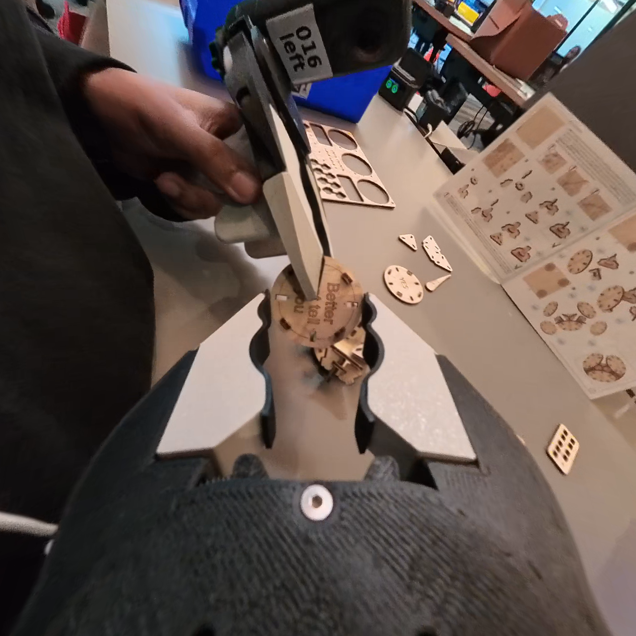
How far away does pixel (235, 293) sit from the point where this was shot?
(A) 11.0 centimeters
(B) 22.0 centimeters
B
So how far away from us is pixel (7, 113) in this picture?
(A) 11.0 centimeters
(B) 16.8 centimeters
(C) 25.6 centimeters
A
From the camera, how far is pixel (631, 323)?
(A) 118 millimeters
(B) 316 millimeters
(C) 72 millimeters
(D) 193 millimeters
B
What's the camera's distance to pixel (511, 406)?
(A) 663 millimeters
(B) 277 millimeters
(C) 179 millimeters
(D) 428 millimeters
B
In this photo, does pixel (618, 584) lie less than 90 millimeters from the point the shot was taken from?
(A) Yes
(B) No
B
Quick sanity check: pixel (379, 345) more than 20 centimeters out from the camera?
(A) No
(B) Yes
A
